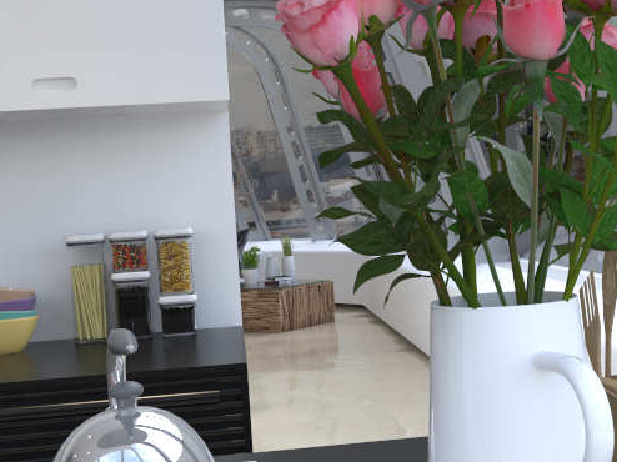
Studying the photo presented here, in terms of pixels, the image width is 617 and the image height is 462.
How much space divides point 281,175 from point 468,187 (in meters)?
12.7

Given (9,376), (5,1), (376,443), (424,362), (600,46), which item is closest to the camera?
(600,46)

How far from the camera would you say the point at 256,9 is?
11.4 meters

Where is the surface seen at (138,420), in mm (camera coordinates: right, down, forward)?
(-204, 228, 1354)

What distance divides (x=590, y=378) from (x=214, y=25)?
2.45 m

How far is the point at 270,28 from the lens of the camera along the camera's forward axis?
452 inches

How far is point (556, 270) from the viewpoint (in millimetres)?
6286

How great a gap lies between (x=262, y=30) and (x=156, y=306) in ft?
30.3

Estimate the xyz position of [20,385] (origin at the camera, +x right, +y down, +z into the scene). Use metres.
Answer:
(-0.66, 0.35, 2.60)

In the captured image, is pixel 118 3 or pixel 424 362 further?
pixel 424 362

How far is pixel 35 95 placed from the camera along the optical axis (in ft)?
10.0

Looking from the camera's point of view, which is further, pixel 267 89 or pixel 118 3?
pixel 267 89

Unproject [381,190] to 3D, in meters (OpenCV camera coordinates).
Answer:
(0.05, -0.03, 0.77)

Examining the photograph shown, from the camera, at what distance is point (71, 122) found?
3.40 meters

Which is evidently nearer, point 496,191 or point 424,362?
point 496,191

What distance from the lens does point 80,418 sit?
2.62 metres

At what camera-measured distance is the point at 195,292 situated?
3.34m

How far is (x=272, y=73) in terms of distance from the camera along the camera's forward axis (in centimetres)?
1288

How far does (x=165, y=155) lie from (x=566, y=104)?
2621 millimetres

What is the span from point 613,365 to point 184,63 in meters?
1.91

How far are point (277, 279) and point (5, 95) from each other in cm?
781

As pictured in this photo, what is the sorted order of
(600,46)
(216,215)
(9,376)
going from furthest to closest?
(216,215)
(9,376)
(600,46)

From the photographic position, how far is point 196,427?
104 inches
